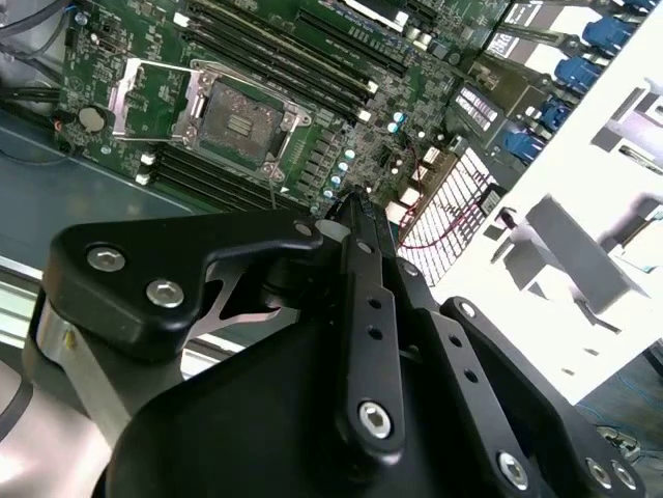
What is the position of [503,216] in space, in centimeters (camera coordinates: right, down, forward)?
(8.9, -1.5, 20.9)

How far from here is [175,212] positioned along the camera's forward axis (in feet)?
1.20

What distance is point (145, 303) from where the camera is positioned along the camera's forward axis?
2.81 inches

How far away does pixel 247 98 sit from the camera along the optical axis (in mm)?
327

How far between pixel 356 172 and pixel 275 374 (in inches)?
11.82

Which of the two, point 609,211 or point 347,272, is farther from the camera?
point 609,211

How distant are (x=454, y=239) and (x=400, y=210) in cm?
10.2

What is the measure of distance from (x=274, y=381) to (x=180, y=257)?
33 millimetres

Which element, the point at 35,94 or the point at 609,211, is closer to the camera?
the point at 35,94

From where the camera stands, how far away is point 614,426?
1814 mm

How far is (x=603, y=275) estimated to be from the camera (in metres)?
0.29

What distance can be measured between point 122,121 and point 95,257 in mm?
258

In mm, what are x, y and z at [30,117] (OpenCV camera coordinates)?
(-266, -114, 361)

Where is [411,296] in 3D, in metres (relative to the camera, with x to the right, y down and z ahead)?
(0.023, 0.014, 0.114)

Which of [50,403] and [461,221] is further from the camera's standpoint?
[50,403]

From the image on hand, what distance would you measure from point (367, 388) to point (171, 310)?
1.45 inches

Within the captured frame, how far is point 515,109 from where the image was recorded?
8.74 inches

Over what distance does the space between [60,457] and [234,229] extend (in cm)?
41.5

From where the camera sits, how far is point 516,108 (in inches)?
8.73

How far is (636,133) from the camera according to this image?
1.125 feet

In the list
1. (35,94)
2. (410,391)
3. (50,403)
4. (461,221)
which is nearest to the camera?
(410,391)

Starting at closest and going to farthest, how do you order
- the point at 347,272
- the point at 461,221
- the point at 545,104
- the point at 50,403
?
the point at 347,272
the point at 545,104
the point at 461,221
the point at 50,403

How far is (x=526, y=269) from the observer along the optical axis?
15.47 inches
